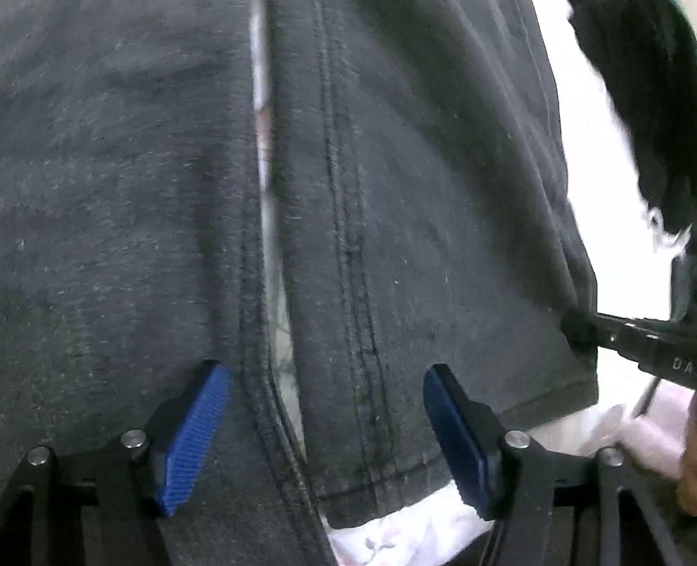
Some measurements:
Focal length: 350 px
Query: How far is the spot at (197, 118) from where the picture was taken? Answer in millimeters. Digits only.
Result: 111
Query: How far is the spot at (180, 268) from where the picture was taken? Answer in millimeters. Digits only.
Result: 111
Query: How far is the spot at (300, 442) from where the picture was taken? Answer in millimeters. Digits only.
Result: 122
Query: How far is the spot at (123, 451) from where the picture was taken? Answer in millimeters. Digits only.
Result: 64
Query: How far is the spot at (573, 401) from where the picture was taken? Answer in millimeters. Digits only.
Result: 182
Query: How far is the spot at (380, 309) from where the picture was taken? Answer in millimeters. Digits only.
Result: 135
